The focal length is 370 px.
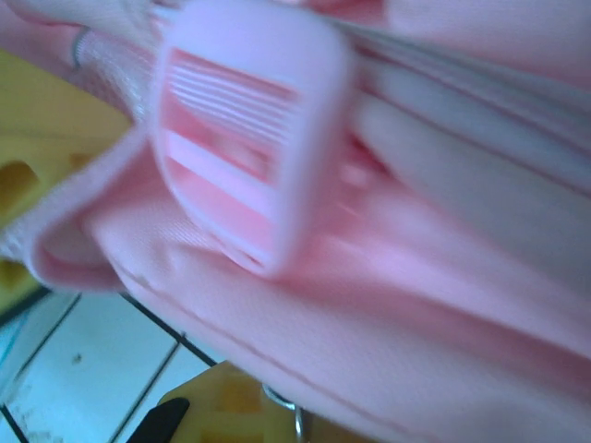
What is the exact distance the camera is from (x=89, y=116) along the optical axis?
0.084m

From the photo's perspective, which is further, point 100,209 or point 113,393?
point 113,393

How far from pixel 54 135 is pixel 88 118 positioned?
1.1 centimetres

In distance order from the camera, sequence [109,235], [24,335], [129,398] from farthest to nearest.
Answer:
[24,335] → [129,398] → [109,235]

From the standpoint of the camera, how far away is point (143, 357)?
0.728 feet

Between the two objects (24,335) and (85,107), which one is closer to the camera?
(85,107)

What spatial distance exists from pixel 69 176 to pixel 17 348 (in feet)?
0.846

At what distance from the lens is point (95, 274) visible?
81 mm

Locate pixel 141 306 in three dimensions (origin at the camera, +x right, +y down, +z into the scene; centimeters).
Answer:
(-10.2, 5.4, 24.2)

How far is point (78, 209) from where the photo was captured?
0.074 metres

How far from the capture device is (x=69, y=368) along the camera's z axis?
0.236m

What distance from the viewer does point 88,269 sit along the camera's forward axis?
0.264 ft

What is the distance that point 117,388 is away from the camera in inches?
8.55

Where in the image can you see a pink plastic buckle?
[245, 129]

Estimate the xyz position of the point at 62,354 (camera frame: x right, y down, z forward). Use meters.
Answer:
(-0.157, 0.088, 0.244)

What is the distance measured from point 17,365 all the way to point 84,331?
56 millimetres

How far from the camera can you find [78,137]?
0.079 metres
